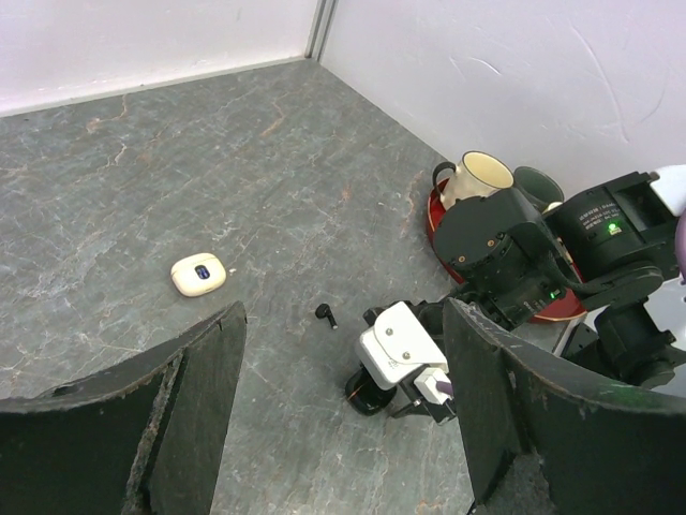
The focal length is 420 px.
The actual distance between the surface at (449, 211) and the surface at (65, 222) is close to 41 centimetres.
The actual distance between the surface at (549, 244) and the surface at (259, 69) is close to 69 centimetres.
The actual distance between the surface at (369, 167) and the surface at (322, 291) is close to 28 centimetres.
Relative to the camera, the surface at (251, 165) is deeper than the surface at (449, 211) by 30 centimetres.
